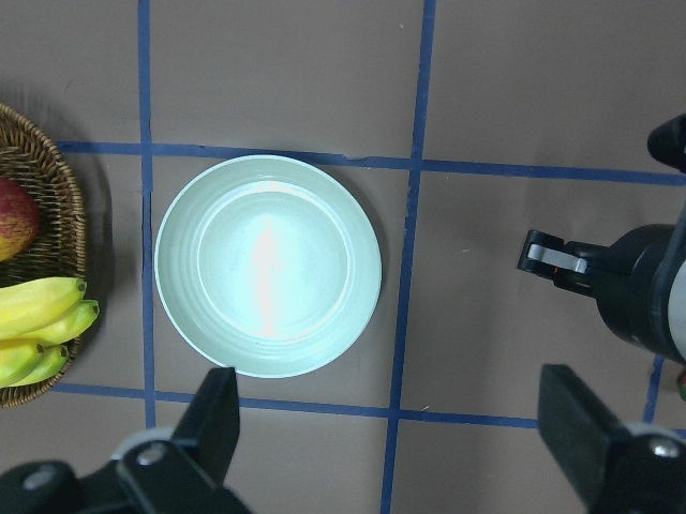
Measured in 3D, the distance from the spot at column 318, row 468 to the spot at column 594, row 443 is 0.433 metres.
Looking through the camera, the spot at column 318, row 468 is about 0.500 metres away.
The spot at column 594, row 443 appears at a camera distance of 0.111 metres.
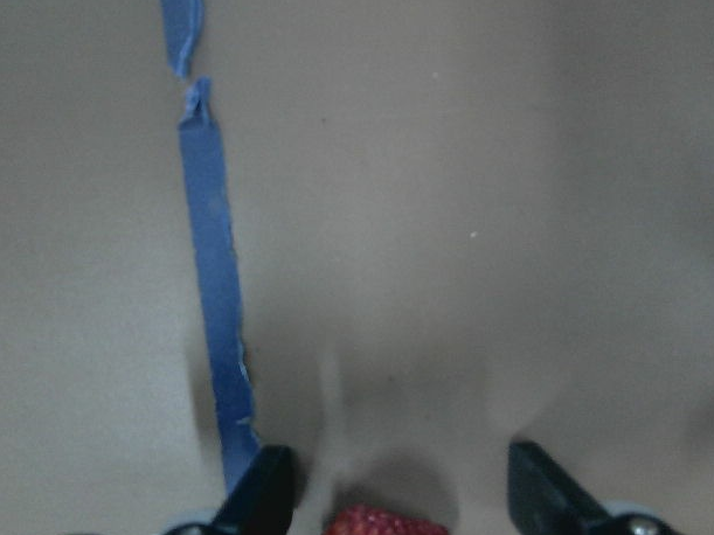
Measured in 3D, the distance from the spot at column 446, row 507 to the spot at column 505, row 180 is 0.088 metres.
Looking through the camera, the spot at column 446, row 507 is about 0.146 metres away.
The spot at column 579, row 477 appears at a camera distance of 0.144 metres.
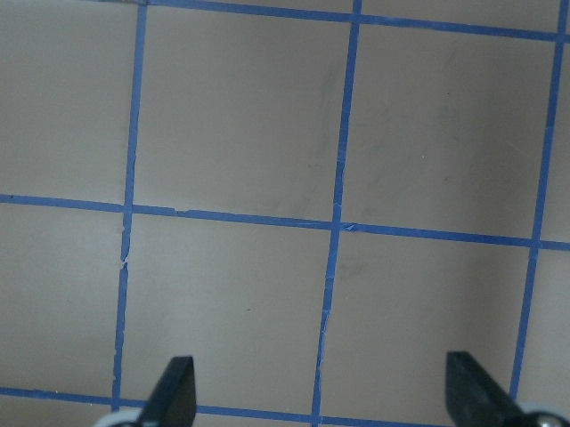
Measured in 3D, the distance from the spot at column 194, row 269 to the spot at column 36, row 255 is 0.188 metres.
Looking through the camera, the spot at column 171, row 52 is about 0.471 metres away.
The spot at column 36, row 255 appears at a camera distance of 0.487 metres.
